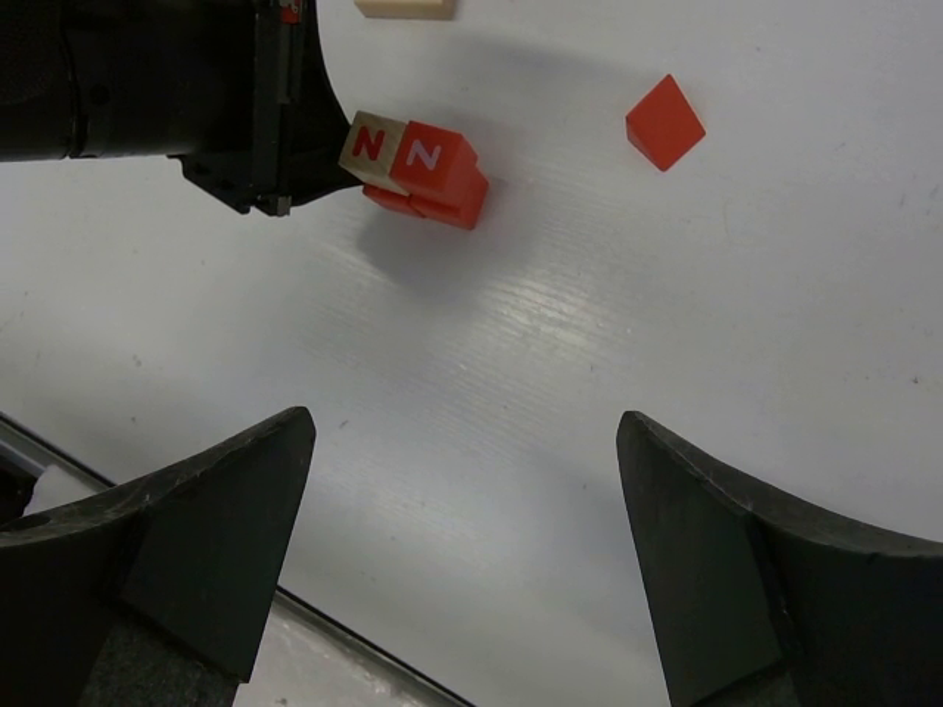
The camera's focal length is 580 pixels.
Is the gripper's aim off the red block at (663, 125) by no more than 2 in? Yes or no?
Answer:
no
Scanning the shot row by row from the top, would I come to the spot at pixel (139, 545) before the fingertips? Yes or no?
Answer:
No.
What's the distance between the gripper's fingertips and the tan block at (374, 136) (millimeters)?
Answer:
189 mm away.
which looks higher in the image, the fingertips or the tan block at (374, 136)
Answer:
The tan block at (374, 136) is higher in the image.
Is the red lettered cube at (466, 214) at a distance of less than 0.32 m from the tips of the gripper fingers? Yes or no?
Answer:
yes
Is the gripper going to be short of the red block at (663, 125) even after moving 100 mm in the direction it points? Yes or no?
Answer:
yes
